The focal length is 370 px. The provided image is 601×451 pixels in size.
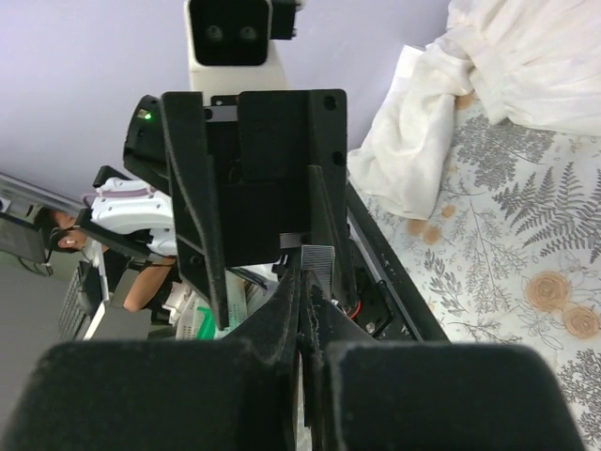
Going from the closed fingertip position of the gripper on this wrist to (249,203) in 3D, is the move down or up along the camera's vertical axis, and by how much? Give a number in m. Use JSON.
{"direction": "up", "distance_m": 0.034}

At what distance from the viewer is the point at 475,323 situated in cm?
40.1

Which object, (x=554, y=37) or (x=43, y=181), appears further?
(x=43, y=181)

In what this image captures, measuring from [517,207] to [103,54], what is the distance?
2.217ft

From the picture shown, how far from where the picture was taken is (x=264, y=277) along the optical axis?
0.913 m

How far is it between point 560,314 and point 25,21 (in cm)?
82.0

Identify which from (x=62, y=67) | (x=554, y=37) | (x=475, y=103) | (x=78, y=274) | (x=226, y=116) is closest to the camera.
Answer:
(x=226, y=116)

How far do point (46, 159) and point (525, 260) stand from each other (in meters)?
0.815

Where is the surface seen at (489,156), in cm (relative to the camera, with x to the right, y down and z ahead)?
(24.2, -9.6, 47.6)

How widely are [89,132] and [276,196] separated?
0.632m

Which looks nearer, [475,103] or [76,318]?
[475,103]

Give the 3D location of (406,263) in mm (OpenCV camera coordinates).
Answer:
(148, 49, 530)

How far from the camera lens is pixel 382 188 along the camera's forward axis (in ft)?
2.017

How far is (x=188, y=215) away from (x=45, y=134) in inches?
26.04

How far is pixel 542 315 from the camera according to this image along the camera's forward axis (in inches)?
13.65

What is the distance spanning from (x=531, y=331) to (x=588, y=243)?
0.317 ft

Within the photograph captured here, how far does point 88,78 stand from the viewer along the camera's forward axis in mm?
636

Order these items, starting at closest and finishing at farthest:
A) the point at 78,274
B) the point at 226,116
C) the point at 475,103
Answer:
the point at 226,116 < the point at 475,103 < the point at 78,274

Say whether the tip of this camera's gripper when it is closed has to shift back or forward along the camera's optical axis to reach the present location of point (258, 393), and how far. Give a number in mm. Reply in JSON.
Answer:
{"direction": "back", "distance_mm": 106}

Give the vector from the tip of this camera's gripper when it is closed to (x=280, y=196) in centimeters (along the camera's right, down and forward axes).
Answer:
(-1.3, -3.8, 7.0)

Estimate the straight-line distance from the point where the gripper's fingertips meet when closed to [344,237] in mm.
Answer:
33

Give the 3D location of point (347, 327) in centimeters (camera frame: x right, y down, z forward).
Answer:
(1.0, 2.3, 8.5)

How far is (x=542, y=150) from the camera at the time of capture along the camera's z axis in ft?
1.358

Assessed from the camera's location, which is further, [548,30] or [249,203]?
[548,30]

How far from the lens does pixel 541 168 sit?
40.7 centimetres

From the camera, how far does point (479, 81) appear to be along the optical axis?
1.678 ft

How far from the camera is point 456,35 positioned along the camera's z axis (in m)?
0.577
